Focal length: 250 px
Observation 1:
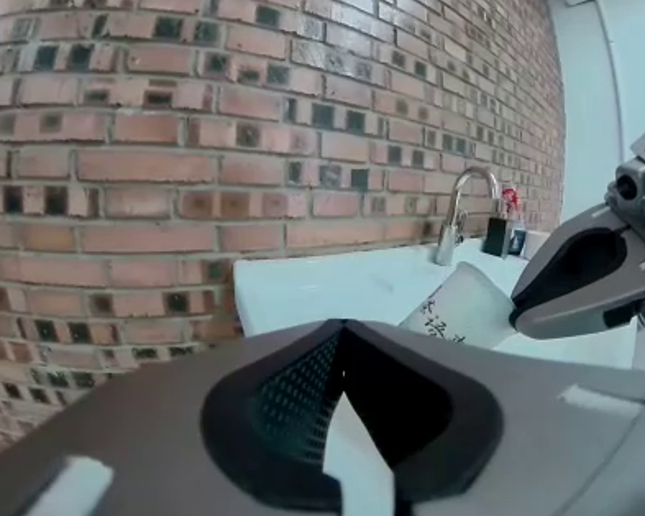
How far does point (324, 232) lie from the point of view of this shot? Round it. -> 20 in
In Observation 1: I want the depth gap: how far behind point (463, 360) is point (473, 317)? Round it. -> 3 in
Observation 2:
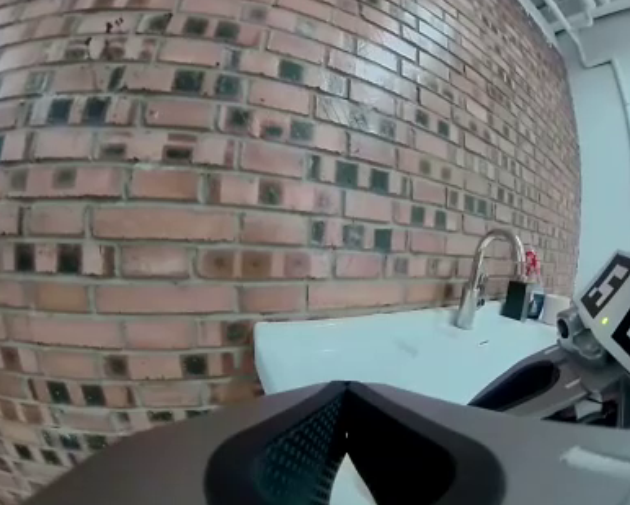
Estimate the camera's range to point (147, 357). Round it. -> 15 in
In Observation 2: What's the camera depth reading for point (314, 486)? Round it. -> 3 in
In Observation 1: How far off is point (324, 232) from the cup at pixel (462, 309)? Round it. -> 15 in
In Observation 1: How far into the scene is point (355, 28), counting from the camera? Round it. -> 15 in
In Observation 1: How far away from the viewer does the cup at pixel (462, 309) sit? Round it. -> 6 in
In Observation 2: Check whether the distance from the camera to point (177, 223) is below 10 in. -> No
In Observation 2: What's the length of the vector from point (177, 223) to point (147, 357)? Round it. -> 9 in
